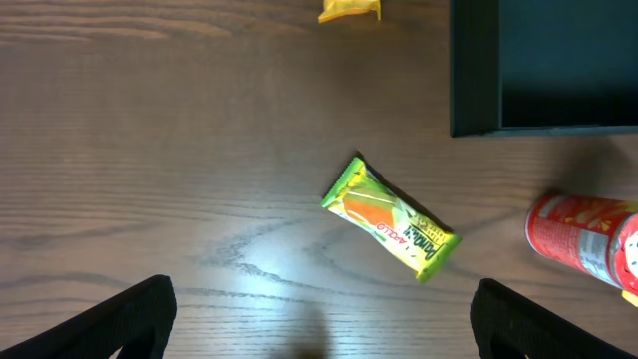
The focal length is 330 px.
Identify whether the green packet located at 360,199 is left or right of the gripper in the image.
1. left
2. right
2. right
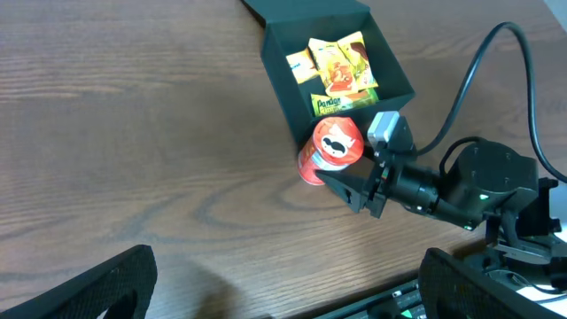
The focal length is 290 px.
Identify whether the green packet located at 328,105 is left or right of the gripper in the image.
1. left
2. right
2. right
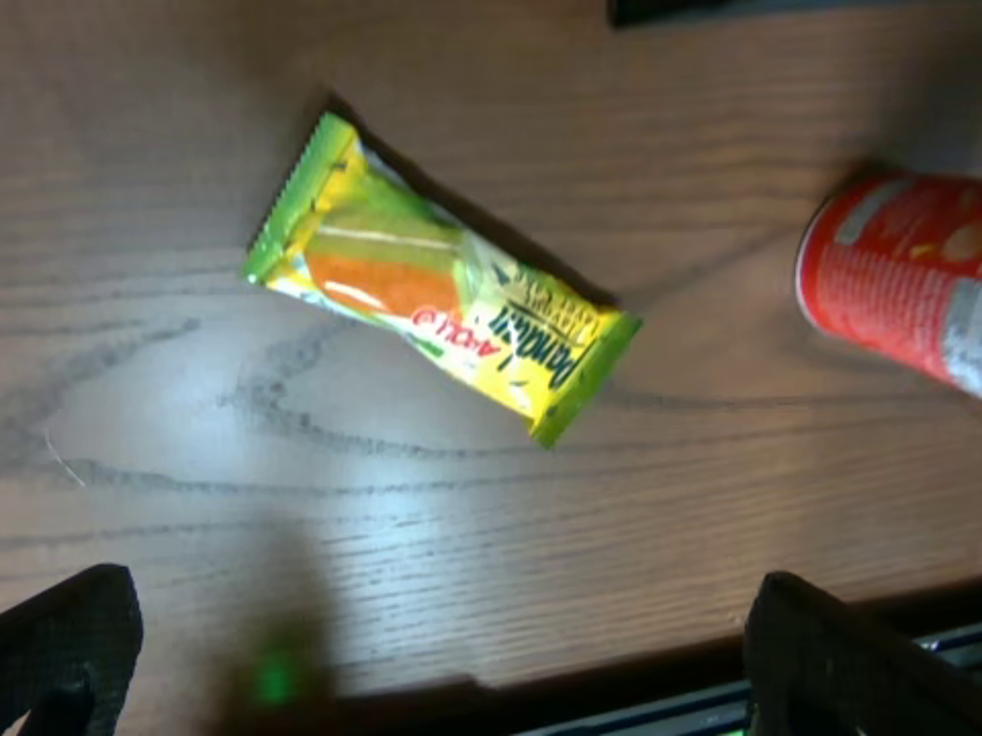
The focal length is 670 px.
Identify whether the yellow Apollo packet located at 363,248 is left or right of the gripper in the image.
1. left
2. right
1. left
